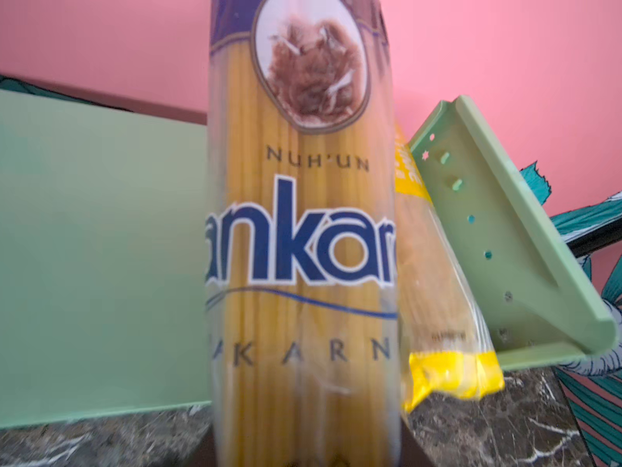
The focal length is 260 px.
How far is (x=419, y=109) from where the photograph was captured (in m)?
0.341

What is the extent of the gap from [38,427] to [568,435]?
0.837 m

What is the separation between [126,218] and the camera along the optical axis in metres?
0.171

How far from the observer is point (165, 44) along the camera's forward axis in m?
0.265

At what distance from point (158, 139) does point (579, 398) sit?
2.945ft

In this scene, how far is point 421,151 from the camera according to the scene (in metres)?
0.264

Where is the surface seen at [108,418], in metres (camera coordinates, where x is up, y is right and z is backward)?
(-0.215, -0.252, -0.328)

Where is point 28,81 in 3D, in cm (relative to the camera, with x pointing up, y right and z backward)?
(16.2, -32.3, -28.8)

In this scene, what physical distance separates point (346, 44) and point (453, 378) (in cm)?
16.3

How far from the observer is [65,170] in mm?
174

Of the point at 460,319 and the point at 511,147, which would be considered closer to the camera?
the point at 460,319

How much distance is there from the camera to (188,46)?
0.268 meters

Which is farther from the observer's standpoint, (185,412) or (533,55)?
(185,412)

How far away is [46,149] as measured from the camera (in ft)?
0.581

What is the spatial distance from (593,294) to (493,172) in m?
0.087

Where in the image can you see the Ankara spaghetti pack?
[304,242]

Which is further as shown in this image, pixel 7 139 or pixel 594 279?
pixel 594 279

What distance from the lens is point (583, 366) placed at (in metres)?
0.586
